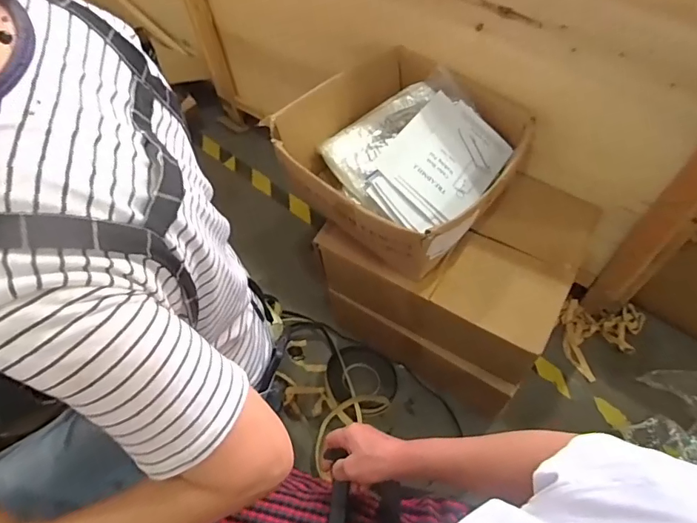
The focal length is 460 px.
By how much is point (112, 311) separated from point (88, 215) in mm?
62

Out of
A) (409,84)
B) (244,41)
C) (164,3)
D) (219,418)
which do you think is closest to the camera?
(219,418)

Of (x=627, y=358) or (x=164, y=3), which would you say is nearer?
(x=627, y=358)

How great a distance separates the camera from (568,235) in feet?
3.002

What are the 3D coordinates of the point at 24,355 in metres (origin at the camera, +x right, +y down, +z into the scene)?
(-0.191, 0.056, 0.289)

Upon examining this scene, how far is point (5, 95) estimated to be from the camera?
292 mm

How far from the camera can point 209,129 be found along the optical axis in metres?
1.629

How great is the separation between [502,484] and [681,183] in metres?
0.625

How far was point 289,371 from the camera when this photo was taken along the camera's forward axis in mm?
1109

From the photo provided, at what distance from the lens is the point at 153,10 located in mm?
1631

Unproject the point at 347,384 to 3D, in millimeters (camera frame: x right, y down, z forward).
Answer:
(1, 273, 1029)

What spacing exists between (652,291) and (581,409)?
35.6cm

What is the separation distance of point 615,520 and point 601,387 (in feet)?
3.005

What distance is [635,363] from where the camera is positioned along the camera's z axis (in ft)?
3.417

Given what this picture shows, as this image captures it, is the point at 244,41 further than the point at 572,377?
Yes

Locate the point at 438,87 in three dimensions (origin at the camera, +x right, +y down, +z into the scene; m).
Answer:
(0.178, -0.340, 0.895)

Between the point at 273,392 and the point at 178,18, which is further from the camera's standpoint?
the point at 178,18

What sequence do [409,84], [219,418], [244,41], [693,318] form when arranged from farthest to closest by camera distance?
[244,41]
[693,318]
[409,84]
[219,418]

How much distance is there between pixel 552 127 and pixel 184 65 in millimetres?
1208

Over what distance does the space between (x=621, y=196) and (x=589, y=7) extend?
350 mm

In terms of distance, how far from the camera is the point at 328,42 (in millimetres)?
1046

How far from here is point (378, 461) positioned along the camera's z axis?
1.653ft

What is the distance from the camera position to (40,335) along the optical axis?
287 millimetres
